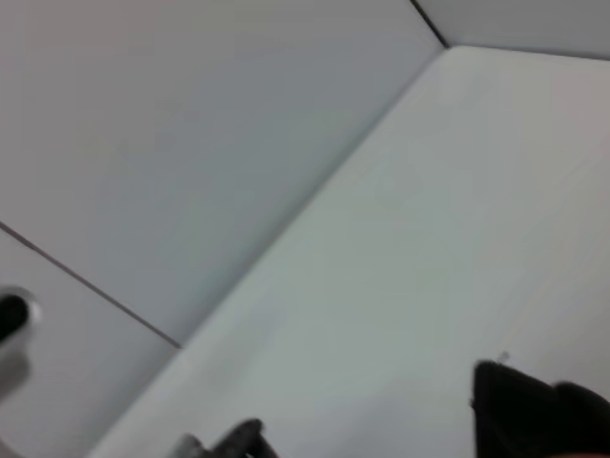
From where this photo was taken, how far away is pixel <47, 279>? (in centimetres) 66.3 cm
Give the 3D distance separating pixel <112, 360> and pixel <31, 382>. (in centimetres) 7.2 cm
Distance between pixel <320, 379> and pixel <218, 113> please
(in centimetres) 26.6 cm
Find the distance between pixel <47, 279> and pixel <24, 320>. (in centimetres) 44.4 cm
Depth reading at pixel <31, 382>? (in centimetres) 68.7 cm
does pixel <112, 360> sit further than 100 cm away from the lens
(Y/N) N
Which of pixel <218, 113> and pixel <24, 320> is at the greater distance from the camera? pixel <218, 113>
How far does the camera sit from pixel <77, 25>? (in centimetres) 61.3 cm
